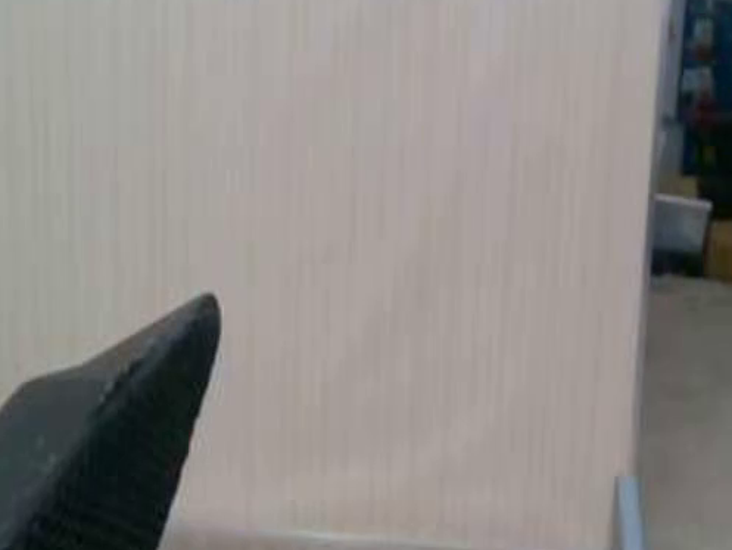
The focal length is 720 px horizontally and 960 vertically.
### Which is closer to the camera if you compare the spot at pixel (675, 538) and the spot at pixel (648, 3)? Format: JSON
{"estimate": "spot at pixel (648, 3)"}

### Say the depth of the spot at pixel (16, 353). Report lengths in cm. Format: JSON
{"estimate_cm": 113.5}

### Less than 70 cm between the lens and the spot at pixel (457, 264)? Format: JSON
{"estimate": false}

### Please estimate how far the spot at pixel (583, 516) lies from the spot at pixel (648, 3). Report lengths in cm. Format: JSON
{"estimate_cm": 55.8}

### i need the depth for the spot at pixel (583, 516)
Report lengths in cm. Format: JSON
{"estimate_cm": 103.1}

### What distance separates the spot at pixel (669, 283) from the camera in cm? Format: JSON
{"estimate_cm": 344.4}

### Depth reading at the spot at pixel (243, 367) in cm? Format: JSON
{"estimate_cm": 107.9}

### Based on this photo, what's the distance between the spot at pixel (16, 353) and the spot at pixel (457, 264) in cm? Format: JSON
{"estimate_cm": 65.9}

